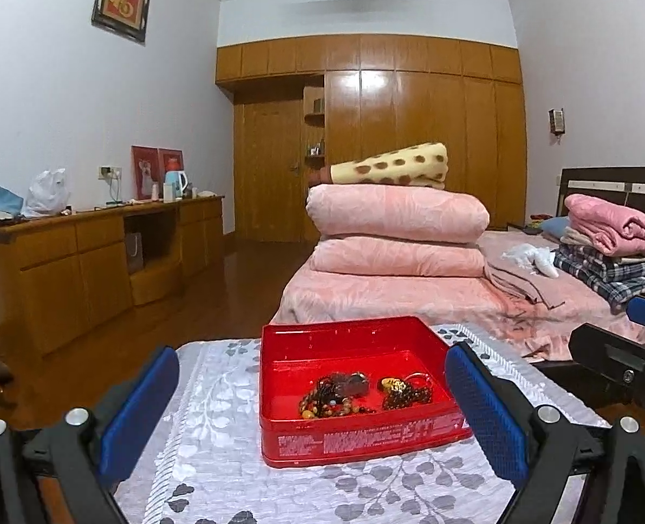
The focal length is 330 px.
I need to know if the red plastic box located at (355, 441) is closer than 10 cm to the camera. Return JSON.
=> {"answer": false}
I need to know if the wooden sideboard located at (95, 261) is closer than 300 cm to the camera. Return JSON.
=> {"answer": true}
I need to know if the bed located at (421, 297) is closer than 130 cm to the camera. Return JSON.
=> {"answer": true}
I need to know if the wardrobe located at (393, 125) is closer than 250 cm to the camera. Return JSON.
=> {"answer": false}
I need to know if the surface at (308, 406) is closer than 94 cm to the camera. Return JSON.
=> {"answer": true}
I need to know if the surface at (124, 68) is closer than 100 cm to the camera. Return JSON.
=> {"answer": false}
